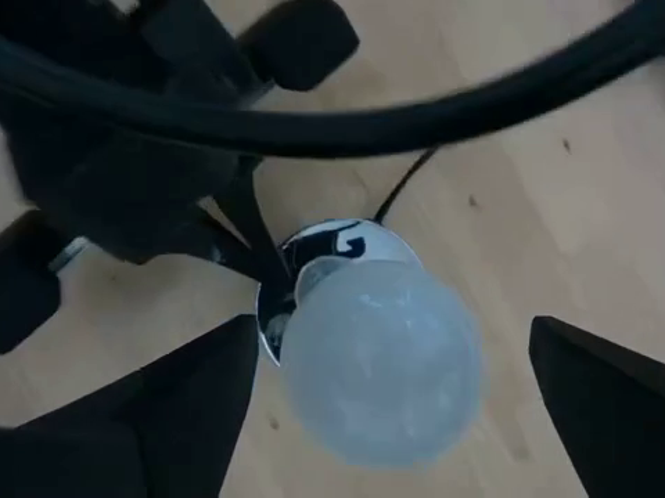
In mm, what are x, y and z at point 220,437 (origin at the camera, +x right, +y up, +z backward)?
(-21, -35, -85)

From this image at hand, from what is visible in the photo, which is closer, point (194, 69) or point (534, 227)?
point (194, 69)

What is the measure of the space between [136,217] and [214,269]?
0.13 m

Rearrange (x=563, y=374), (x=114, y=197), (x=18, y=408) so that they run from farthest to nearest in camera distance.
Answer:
(x=18, y=408)
(x=114, y=197)
(x=563, y=374)

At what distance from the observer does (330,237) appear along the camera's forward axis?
257 mm

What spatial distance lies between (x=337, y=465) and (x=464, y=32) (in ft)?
0.88

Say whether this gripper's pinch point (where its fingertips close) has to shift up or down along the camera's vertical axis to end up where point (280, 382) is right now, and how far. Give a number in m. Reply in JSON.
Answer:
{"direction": "down", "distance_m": 0.059}

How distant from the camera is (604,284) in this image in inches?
10.70

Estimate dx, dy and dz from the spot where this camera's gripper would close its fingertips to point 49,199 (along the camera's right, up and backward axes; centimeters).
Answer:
(-9.0, 3.2, -1.3)

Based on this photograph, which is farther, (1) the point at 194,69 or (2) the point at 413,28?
(2) the point at 413,28

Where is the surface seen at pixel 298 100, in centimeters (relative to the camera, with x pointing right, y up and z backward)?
(-1.9, 8.6, -26.1)

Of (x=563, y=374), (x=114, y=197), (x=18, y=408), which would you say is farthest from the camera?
(x=18, y=408)

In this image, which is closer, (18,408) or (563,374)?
(563,374)

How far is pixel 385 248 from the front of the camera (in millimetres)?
259

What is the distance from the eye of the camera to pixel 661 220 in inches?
10.78

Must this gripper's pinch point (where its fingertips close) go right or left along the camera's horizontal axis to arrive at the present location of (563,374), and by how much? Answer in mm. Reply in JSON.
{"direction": "right", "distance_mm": 31}

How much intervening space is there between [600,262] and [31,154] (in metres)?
0.29

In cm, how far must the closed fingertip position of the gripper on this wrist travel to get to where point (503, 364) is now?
19.0

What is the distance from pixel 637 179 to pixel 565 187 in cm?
4.9

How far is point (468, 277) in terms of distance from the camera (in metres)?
0.27

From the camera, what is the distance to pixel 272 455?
0.855 feet

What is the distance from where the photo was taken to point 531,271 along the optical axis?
0.27 metres

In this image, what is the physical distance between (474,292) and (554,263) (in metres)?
0.05

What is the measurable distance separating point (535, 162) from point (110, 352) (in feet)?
0.89

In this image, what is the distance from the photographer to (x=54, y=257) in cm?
18.4

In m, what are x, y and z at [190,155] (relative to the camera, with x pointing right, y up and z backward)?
(-0.039, 0.026, -0.126)

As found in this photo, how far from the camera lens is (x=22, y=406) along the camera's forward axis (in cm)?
25.3
